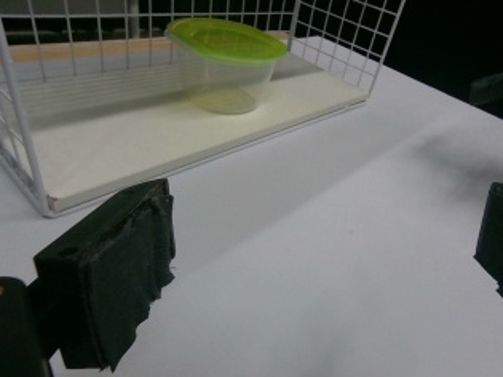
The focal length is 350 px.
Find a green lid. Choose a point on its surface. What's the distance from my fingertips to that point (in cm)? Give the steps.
Where the fingertips would meet: at (323, 208), depth ~ 11.4 cm
Green lid: at (253, 48), depth ~ 32.3 cm
Forward = object depth - fingertip depth = 32.3 - 11.4 = 20.9 cm
Right of the fingertips ~ -4.8 cm
Down from the fingertips ~ -13.5 cm
Straight-line distance = sqrt(forward**2 + right**2 + down**2) = sqrt(20.9**2 + (-4.8)**2 + (-13.5)**2) = 25.3 cm
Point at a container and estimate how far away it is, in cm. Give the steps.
Pixel: (230, 53)
Edge pixels: (168, 37), (263, 85)
Apparent span = sqrt((263 - 168)**2 + (85 - 37)**2) = 106 px
Real span ~ 9.1 cm
Distance from the camera = focal length * real span / apparent span = 350 * 9.1 / 106 = 30.0 cm
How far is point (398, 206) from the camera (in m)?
0.304
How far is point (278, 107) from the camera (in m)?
0.374
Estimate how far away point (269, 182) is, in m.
0.289
